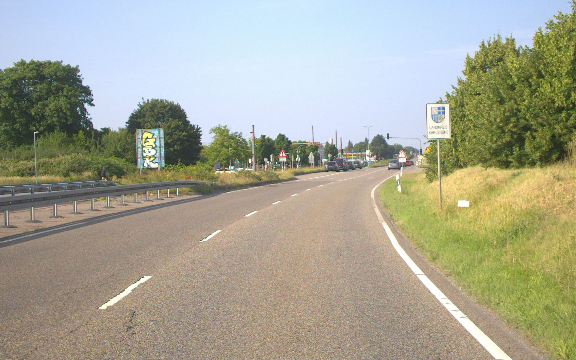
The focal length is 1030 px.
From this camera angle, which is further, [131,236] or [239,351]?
[131,236]

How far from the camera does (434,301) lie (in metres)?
11.4

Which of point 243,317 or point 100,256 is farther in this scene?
point 100,256

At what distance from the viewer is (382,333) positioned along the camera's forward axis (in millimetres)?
9262

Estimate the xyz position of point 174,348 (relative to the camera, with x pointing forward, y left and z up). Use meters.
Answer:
(8.45, 0.92, -1.40)

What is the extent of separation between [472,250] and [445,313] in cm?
540

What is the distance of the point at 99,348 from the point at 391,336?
254cm

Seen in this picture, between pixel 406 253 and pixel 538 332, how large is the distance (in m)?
8.31

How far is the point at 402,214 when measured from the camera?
27.9m

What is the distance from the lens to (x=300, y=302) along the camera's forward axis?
1102 centimetres

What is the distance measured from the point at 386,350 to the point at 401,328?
3.69ft

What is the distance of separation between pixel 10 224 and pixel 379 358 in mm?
17394

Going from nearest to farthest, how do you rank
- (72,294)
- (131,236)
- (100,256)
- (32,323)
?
(32,323)
(72,294)
(100,256)
(131,236)

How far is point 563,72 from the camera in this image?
33178mm

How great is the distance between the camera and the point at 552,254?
1363 cm

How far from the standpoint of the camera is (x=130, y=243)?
736 inches

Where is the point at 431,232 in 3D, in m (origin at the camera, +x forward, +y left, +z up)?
(19.83, -2.81, -1.07)

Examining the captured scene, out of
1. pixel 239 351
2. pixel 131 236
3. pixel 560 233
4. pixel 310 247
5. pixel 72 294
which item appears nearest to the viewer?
pixel 239 351

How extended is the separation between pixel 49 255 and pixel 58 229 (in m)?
6.22

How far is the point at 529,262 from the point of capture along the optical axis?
13.5m

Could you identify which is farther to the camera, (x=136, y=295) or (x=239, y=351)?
(x=136, y=295)

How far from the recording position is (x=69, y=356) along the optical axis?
8017mm

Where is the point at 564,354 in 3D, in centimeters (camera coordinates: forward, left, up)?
(785, -213, -135)
